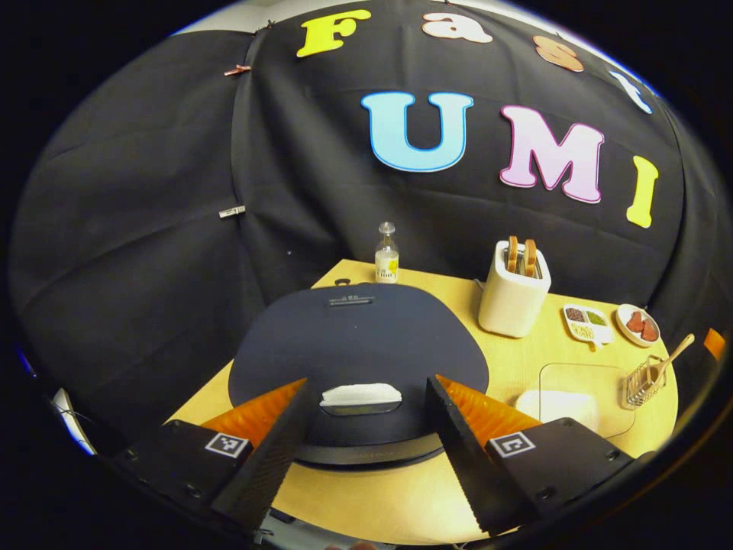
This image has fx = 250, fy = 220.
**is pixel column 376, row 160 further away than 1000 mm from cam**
No.

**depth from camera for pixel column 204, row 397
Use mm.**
331 mm.

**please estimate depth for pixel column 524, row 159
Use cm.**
50.0 cm.

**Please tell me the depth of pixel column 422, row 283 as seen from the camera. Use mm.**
678 mm.

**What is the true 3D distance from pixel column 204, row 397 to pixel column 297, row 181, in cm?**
75.3 cm.

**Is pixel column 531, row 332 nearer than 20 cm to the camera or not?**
No.

